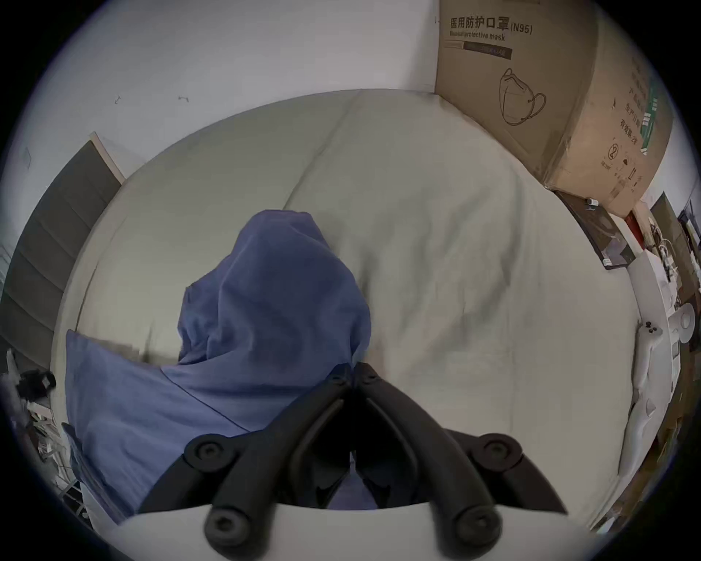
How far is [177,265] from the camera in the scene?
18.5cm

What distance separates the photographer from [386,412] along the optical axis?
2.56 inches

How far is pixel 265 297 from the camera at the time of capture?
0.137m

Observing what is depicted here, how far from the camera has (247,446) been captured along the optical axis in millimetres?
45

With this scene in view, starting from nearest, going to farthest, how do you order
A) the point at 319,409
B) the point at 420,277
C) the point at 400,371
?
the point at 319,409 → the point at 400,371 → the point at 420,277

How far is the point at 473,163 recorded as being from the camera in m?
0.236

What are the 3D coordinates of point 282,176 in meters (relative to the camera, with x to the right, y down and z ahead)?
(-0.087, -0.133, 0.234)

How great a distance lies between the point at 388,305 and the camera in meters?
0.150

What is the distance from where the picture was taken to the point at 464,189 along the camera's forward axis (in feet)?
0.675

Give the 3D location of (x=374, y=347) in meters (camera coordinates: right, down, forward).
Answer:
(0.016, 0.046, 0.138)

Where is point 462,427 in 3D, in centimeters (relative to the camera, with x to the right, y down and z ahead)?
(7.8, 10.2, 10.6)

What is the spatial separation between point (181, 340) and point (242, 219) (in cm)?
14.2

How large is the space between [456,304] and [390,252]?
68mm

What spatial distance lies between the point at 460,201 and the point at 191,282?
11.68 inches

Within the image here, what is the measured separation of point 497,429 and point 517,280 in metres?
0.128

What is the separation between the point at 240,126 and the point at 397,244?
1.797 feet

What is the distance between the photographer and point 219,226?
203 millimetres

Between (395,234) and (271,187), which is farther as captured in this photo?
(271,187)

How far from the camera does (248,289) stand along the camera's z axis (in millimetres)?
136

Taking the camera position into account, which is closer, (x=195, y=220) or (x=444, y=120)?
(x=195, y=220)

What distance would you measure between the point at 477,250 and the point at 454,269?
0.117 feet

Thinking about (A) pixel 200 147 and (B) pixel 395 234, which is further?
(A) pixel 200 147

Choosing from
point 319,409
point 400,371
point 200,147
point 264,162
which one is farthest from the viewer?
point 200,147
